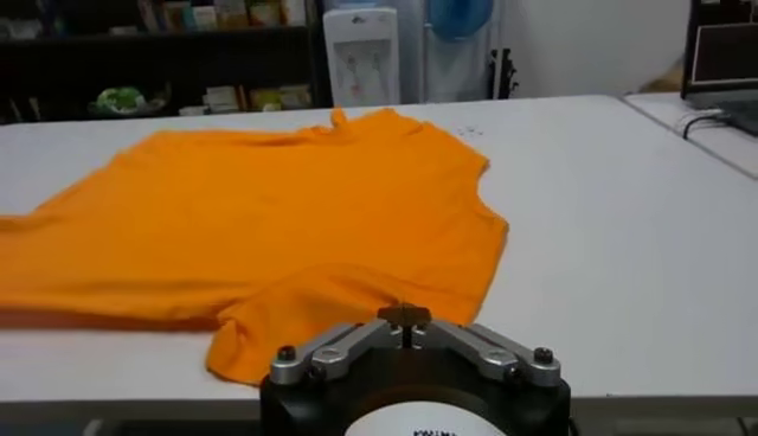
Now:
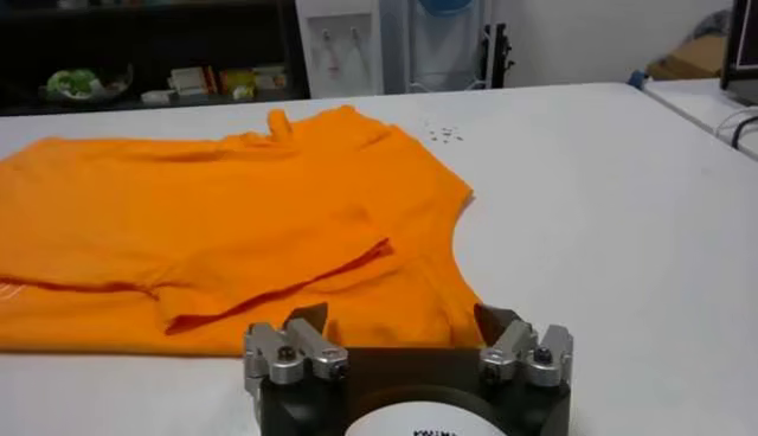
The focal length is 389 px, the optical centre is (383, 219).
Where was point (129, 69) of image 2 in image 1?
[167, 87]
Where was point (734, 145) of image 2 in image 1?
[685, 138]
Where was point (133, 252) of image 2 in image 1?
[259, 200]
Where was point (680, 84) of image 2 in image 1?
[651, 96]
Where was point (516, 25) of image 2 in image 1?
[520, 50]
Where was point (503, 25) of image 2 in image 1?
[508, 50]
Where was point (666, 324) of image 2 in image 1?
[621, 232]
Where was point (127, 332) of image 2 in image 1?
[275, 239]
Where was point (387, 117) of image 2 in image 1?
[420, 117]
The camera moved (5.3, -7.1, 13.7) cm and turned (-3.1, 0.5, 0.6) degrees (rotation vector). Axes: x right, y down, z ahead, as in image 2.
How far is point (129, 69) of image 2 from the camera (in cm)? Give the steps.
Match in image 1: (167, 87)
Lens distortion: small
With the camera's turn undone = (167, 87) rotated by (3.1, -0.5, -0.6) degrees = (157, 65)
Disparity in x = 157 - 129 = 28 px
Pixels from centre = 157 - 383 = -226 px
Depth = (focal length * move right - pixels from centre * move ahead) / disparity = (389 * 5.3 - (-226) * 13.7) / 28 = (2061.7 - (-3096.2)) / 28 = 5157.9 / 28 = 184.2 cm
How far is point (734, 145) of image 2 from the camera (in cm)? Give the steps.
Match in image 1: (685, 138)
Lens distortion: small
With the camera's turn undone = (685, 138) rotated by (3.1, -0.5, -0.6) degrees = (683, 113)
Disparity in x = 683 - 734 = -51 px
Pixels from centre = 683 - 383 = 300 px
Depth = (focal length * move right - pixels from centre * move ahead) / disparity = (389 * 5.3 - 300 * 13.7) / (-51) = (2061.7 - 4110) / (-51) = -2048.3 / (-51) = 40.2 cm
